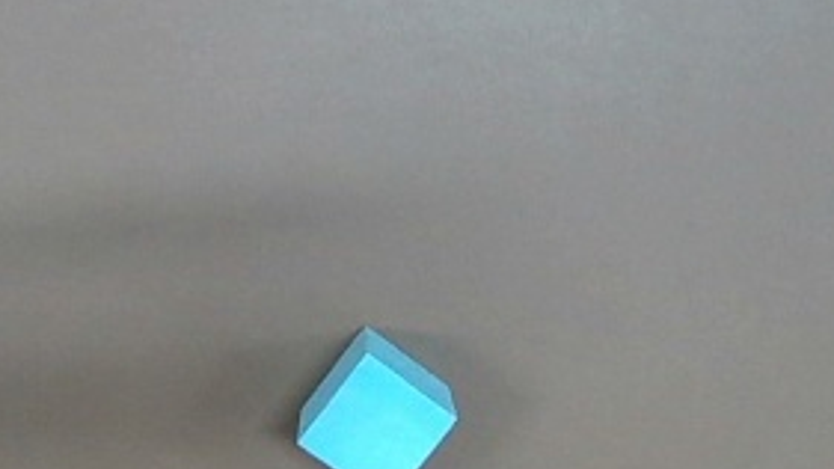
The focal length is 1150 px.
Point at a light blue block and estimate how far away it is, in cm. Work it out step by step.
Pixel: (378, 414)
Endpoints: (324, 378), (428, 456)
Span in the image = √((428 - 324)² + (456 - 378)²) = 130 px
Real span ≈ 6.7 cm
Depth = focal length × real span / span in the image = 1150 × 6.7 / 130 = 59.3 cm
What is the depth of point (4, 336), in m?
0.646
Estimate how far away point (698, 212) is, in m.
0.623
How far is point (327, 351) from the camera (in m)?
0.641
